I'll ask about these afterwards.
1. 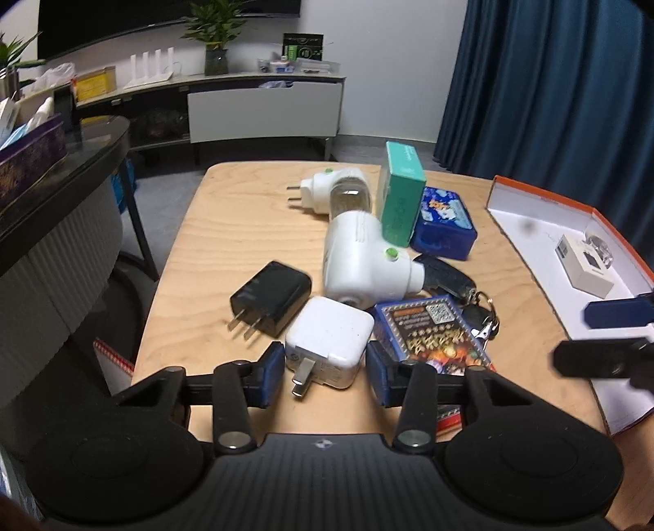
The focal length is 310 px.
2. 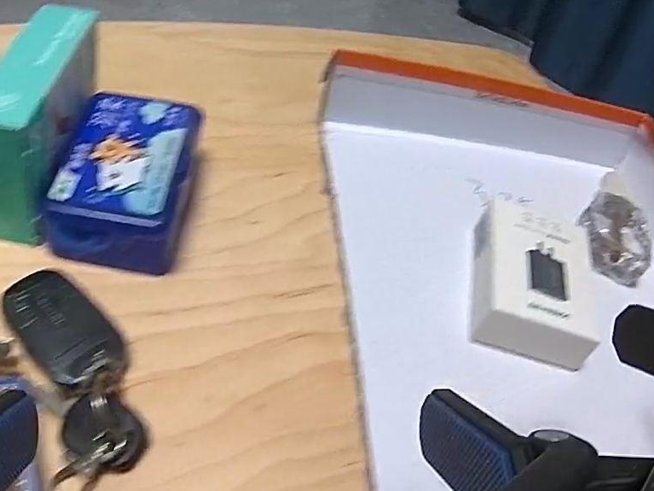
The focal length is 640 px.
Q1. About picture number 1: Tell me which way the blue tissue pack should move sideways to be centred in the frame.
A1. Left.

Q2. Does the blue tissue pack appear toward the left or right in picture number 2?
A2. Left.

